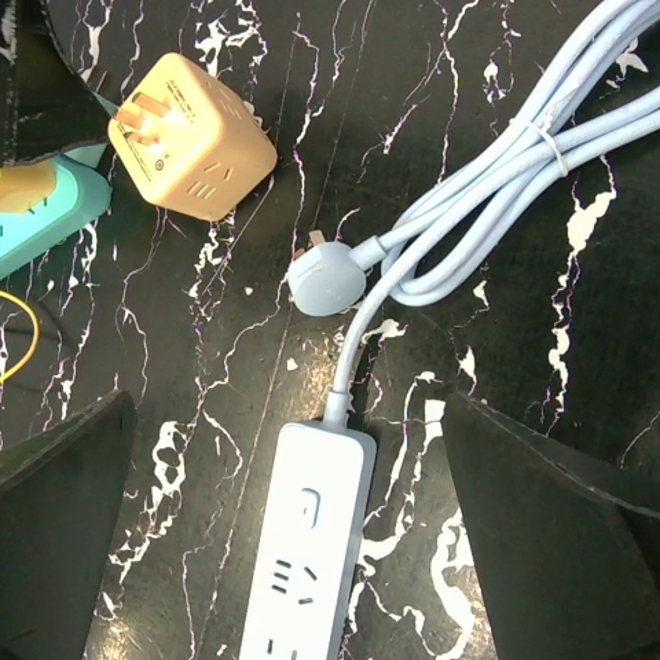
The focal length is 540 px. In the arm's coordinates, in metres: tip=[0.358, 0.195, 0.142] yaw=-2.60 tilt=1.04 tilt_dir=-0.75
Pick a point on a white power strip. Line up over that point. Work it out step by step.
White power strip: pixel (308, 549)
Going straight down, the gripper lands at: (400, 399)
Offset right in the picture ≈ -0.039 m
Offset up in the picture ≈ -0.070 m
Picture right, in the arm's axes = (cos(yaw), sin(yaw)) = (cos(-2.60), sin(-2.60)) = (-0.857, -0.516)
Picture up, in the arm's axes = (-sin(yaw), cos(yaw)) = (0.516, -0.857)
Move = offset right × picture right + offset up × picture up = -0.039 × (-0.857, -0.516) + (-0.070) × (0.516, -0.857) = (-0.003, 0.080) m
Goal = tip + move = (0.358, 0.195) + (-0.003, 0.080) = (0.355, 0.275) m
Distance to move = √((-0.003)² + 0.080²) = 0.080 m
Lined up to begin with (within 0.02 m)? 0.080 ≥ 0.02, so no
